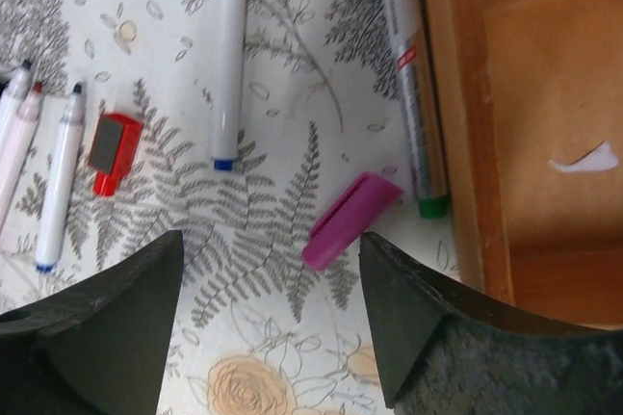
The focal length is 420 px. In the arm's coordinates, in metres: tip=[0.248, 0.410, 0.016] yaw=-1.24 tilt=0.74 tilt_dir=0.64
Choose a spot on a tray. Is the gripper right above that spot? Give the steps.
Tray: at (574, 100)
Where the gripper would land: (280, 231)
Error right in the image ≈ 0.093 m
Error up in the image ≈ 0.048 m
Image right, in the arm's axes = (cos(yaw), sin(yaw)) = (cos(-1.24), sin(-1.24)) = (0.325, -0.946)
Image up, in the arm's axes = (-sin(yaw), cos(yaw)) = (0.946, 0.325)
Move = error right * image right + error up * image up = 0.093 * (0.325, -0.946) + 0.048 * (0.946, 0.325) = (0.076, -0.072) m
New position = tip + move = (0.248, 0.410) + (0.076, -0.072) = (0.324, 0.338) m
Length of the move = sqrt(0.076^2 + (-0.072)^2) = 0.105 m
Lined up (within 0.02 m)? 0.105 >= 0.02, so no
